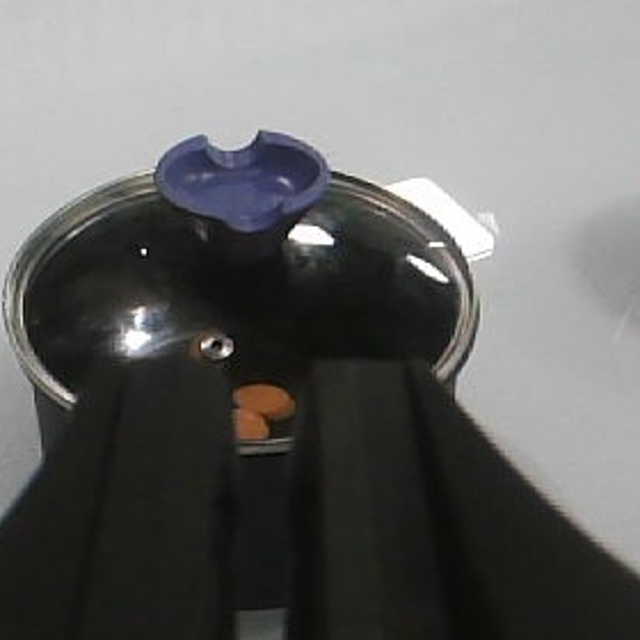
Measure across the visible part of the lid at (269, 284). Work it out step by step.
Actual size: about 16.9 cm
Edges: (4, 294), (468, 277)
Size in the image = sqrt((468 - 4)^2 + (294 - 277)^2) = 464 px
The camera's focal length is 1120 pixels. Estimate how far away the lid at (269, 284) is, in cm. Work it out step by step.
Depth = focal length * actual size / size in the image = 1120 * 16.9 / 464 = 40.8 cm
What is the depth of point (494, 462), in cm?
8.9
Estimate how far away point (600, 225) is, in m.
0.590
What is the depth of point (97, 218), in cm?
44.7
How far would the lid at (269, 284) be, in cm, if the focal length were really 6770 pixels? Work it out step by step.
Depth = focal length * actual size / size in the image = 6770 * 16.9 / 464 = 246.6 cm
